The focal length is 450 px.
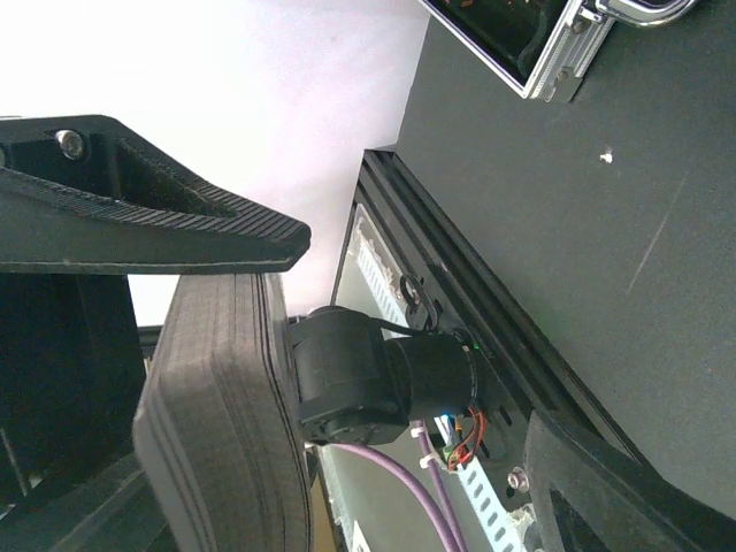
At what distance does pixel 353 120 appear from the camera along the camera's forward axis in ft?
1.723

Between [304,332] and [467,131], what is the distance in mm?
206

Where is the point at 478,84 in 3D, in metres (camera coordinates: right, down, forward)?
(0.089, -0.148, 0.343)

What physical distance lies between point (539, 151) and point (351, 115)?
28.8 centimetres

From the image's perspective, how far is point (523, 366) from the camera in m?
0.299

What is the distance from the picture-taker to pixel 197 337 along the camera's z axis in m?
0.062

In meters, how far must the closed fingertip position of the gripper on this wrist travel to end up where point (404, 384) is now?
0.219

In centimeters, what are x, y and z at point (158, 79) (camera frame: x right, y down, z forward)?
(-20.1, -19.3, 43.6)

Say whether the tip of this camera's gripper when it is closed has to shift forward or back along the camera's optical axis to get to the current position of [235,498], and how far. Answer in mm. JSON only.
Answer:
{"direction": "back", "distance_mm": 38}

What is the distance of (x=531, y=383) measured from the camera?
291mm

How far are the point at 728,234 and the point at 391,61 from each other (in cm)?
39.3

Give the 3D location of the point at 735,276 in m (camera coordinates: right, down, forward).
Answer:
(0.153, 0.000, 0.183)

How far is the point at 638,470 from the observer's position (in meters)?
0.065

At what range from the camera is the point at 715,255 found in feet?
0.622

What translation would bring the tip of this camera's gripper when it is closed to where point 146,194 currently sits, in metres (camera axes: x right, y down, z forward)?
(-0.057, -0.054, 0.016)

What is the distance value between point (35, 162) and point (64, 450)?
0.261 ft

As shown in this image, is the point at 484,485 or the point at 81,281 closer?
the point at 81,281

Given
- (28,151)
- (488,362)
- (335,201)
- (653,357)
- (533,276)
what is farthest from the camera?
(335,201)

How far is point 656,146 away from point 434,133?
22.1 centimetres

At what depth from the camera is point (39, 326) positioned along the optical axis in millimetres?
115

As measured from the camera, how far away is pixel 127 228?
0.080 metres

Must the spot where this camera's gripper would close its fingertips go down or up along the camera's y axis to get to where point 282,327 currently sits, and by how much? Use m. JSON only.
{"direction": "up", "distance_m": 0.025}

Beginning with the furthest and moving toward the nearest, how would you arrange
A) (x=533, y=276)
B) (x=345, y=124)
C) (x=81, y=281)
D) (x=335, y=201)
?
1. (x=335, y=201)
2. (x=345, y=124)
3. (x=533, y=276)
4. (x=81, y=281)

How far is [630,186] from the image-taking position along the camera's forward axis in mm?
226

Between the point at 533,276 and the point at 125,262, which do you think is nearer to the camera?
the point at 125,262

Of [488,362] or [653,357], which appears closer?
[653,357]

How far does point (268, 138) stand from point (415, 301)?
0.831 feet
